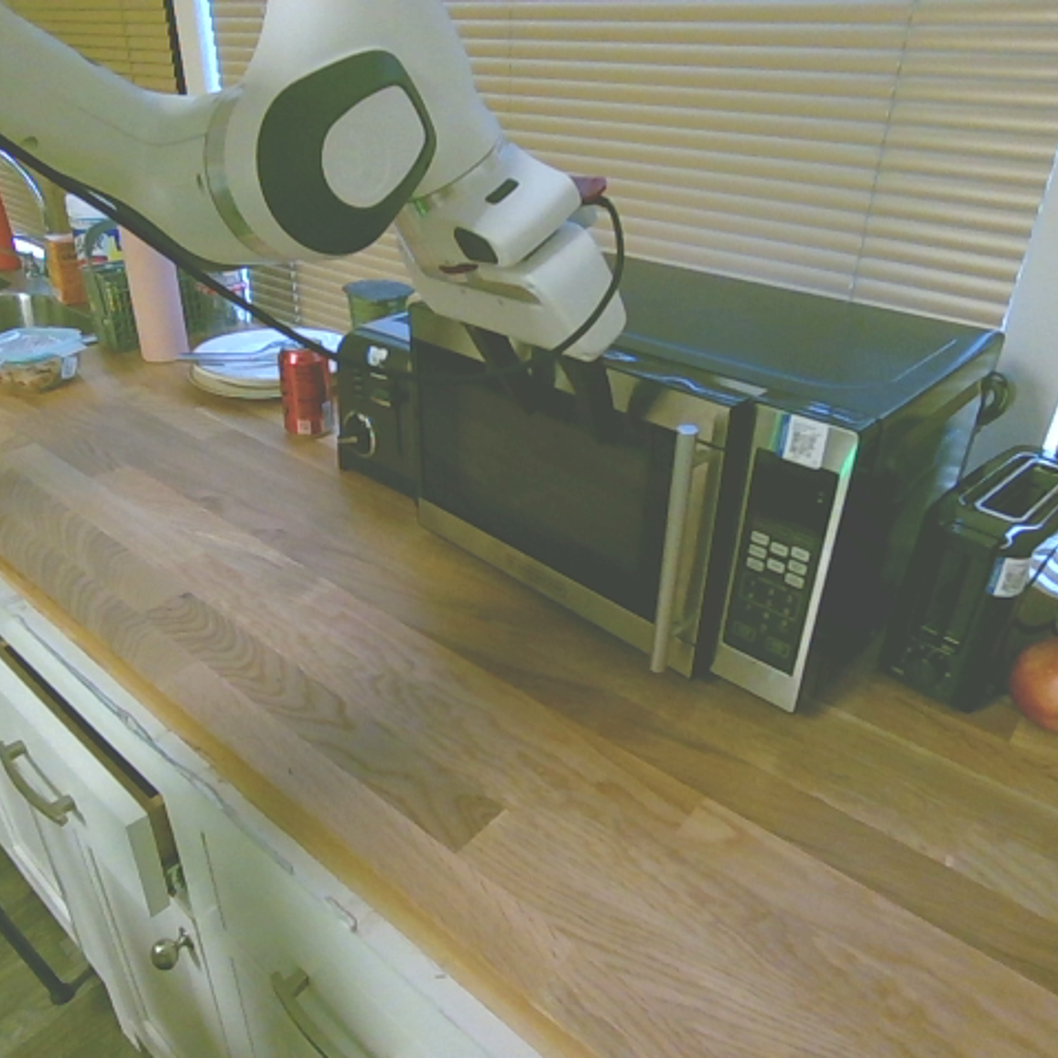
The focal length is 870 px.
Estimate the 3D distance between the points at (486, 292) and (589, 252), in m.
0.095
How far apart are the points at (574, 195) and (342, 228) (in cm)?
14.0
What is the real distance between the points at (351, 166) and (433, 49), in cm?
9.2
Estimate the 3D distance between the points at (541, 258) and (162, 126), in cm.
22.3
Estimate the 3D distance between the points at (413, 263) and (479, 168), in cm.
14.1
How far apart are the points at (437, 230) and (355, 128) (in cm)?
9.9
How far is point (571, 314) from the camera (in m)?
0.509
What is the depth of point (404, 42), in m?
0.454
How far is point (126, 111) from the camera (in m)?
0.470
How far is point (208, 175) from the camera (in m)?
0.449
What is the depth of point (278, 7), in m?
0.436
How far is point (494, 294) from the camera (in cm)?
57.1
